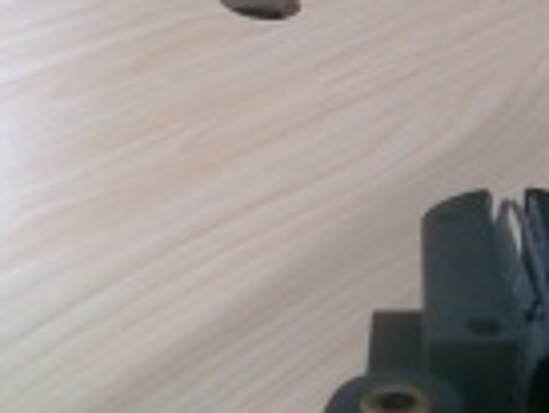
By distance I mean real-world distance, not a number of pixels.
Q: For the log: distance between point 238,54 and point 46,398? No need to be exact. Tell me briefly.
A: ~25 centimetres
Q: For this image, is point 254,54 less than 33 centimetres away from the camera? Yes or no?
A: no
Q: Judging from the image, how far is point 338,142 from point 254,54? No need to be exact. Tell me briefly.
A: I get 9 centimetres.
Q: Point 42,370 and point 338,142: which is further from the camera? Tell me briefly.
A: Probably point 338,142.
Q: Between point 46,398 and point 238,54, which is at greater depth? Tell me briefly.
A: point 238,54
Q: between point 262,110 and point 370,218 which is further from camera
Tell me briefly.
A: Point 262,110 is further.
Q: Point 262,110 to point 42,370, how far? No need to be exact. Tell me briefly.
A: Looks like 19 centimetres.
